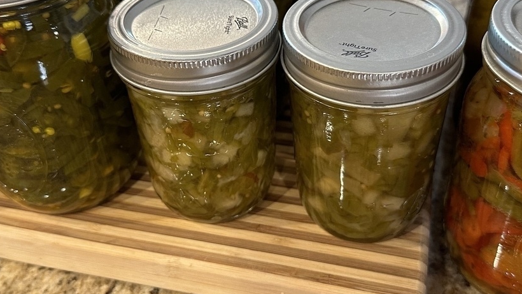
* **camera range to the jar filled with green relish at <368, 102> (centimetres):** 33
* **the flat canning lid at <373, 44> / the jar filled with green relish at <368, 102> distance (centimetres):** 3
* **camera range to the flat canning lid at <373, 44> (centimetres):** 34
